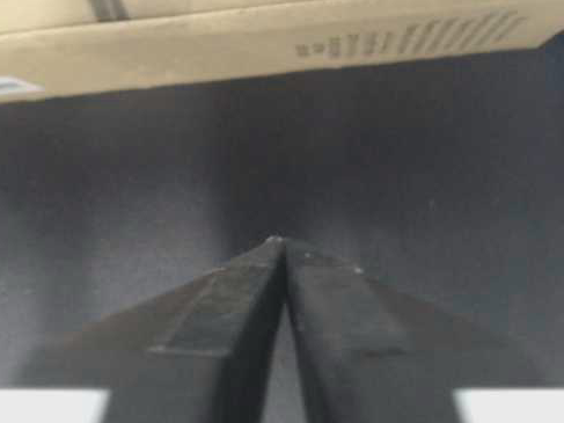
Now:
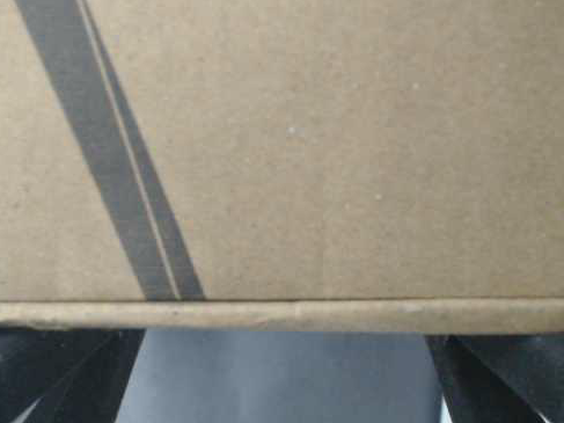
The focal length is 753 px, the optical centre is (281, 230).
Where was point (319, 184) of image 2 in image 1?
out of view
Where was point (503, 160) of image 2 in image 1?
out of view
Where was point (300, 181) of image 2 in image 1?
out of view
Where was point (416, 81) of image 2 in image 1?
out of view
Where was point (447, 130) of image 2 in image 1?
out of view
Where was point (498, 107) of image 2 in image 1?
out of view
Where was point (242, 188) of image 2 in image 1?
out of view
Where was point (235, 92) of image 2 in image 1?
out of view
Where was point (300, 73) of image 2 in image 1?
out of view
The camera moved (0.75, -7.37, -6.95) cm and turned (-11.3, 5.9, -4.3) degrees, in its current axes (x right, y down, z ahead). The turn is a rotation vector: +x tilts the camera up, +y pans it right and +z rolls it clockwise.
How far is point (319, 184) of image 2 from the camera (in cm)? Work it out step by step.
Match in image 1: out of view, so can't triangulate
Depth ≈ 9.4 cm
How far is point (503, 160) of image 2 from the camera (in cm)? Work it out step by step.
Match in image 1: out of view, so can't triangulate
Depth ≈ 9.1 cm
